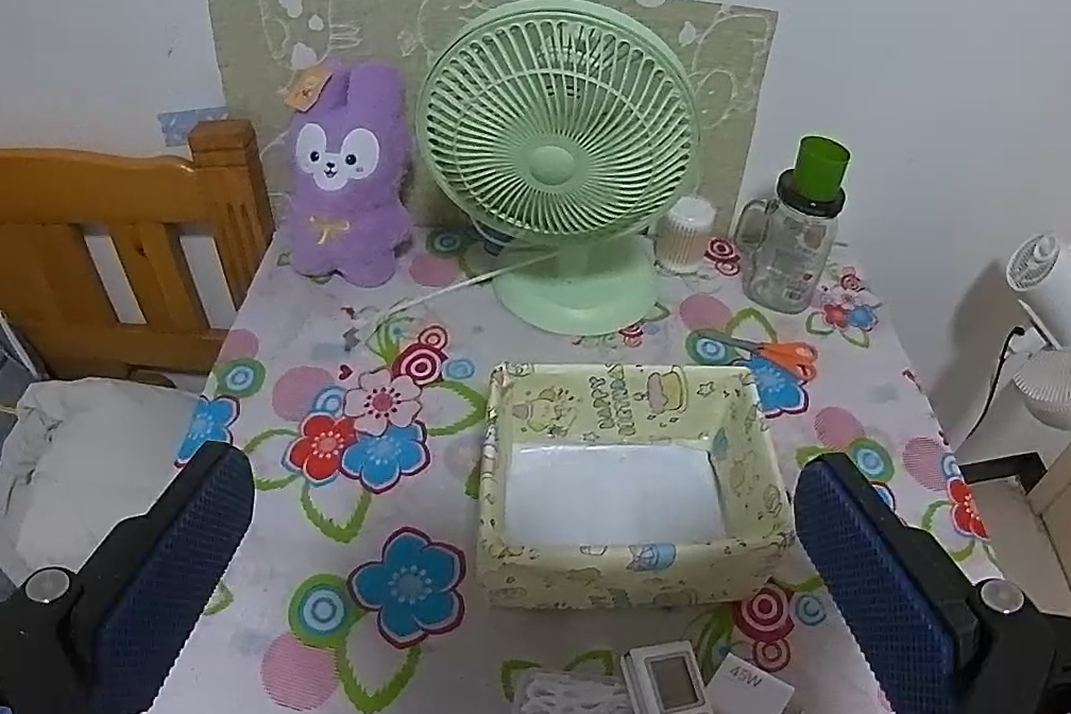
A sideways reach starts at the green desk fan and ends at the purple plush. Which image direction is that, right or left?

left

Suppose the purple plush and the green desk fan trade spots. Would the purple plush then be the one farther left in the image?

no

